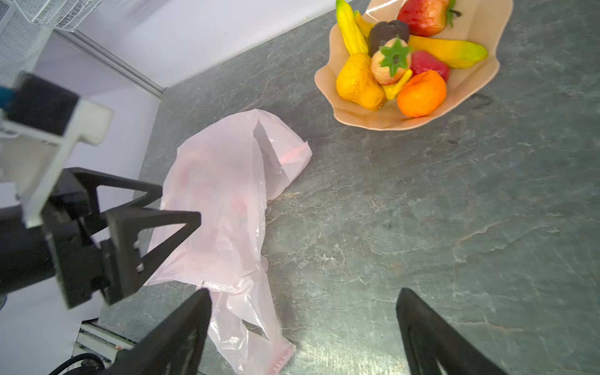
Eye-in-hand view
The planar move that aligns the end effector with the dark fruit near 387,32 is 0.120 meters right and 0.133 meters up.
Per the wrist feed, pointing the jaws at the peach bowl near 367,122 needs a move up.
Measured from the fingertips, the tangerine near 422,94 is 0.278 meters away.
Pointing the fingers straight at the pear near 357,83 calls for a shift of 0.080 meters right and 0.071 meters up.
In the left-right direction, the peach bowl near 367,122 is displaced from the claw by 0.098 meters right.
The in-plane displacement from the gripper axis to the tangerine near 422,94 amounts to 0.151 meters right and 0.062 meters up.
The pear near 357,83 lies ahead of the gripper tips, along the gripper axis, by 0.279 meters.
